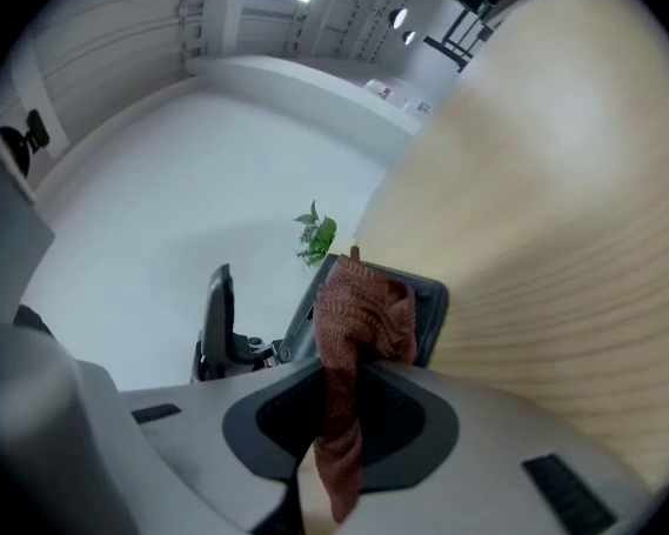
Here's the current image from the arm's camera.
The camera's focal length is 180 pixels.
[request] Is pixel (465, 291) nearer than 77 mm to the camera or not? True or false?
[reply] false
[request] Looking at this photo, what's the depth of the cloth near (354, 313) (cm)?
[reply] 9.8 cm
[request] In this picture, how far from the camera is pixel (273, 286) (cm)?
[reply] 60.0 cm
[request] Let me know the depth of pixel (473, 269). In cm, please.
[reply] 9.9 cm
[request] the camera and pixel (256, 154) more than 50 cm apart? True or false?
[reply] true
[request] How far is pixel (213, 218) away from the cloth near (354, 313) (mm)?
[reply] 756 mm
